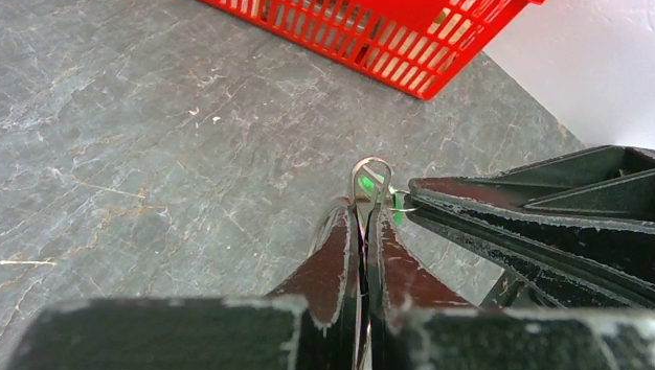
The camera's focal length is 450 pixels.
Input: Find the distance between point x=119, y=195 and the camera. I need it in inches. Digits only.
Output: 17.4
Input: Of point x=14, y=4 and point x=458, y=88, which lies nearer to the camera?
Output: point x=14, y=4
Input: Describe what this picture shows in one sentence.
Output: Dark gripper jaws hold a small looped metal item with a bit of green by it, above a grey marbled surface with a red plastic basket at the top.
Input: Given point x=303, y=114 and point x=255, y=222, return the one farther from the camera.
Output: point x=303, y=114
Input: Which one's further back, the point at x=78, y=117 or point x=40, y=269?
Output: point at x=78, y=117
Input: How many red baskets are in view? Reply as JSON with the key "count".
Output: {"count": 1}
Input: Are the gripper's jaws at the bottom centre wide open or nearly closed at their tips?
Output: They are nearly closed at their tips.
